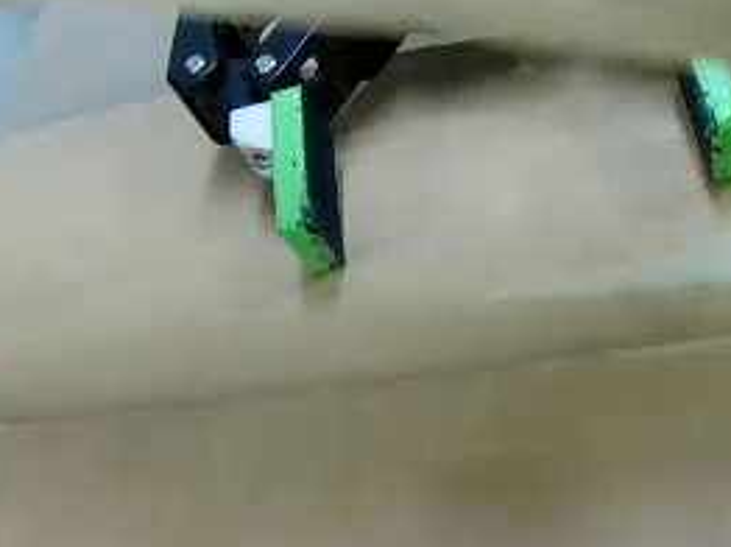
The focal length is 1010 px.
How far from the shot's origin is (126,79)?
20.88 inches

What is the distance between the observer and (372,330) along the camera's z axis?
1.145 feet

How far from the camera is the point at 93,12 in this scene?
1.995ft

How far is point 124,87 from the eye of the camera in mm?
526
